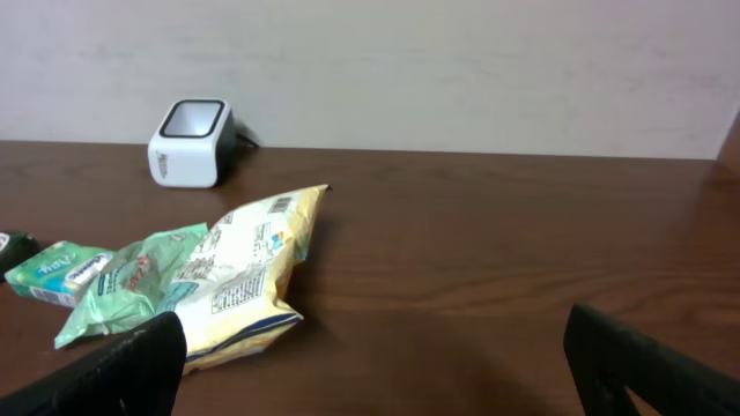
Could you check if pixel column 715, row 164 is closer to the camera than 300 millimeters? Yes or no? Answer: No
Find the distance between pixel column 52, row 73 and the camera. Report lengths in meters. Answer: It's about 0.570 meters away.
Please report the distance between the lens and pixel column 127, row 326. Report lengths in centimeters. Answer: 27.5 centimeters or so.
